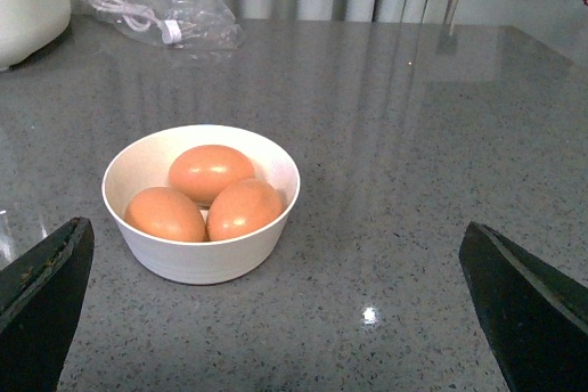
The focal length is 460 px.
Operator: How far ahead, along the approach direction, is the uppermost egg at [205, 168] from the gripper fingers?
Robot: Roughly 16.9 cm.
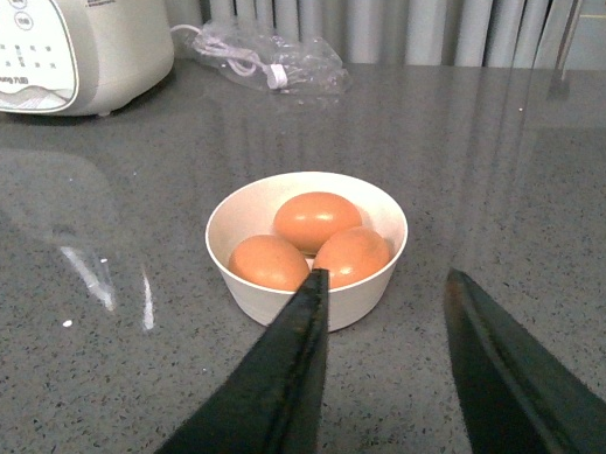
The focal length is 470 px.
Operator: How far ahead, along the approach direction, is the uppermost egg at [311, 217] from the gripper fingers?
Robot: Roughly 16.8 cm.
